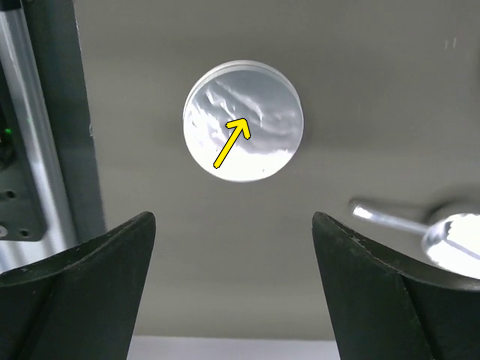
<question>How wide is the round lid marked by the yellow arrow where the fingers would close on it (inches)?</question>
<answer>3.2 inches or so.</answer>
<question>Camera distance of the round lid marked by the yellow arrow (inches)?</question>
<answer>8.1 inches or so.</answer>
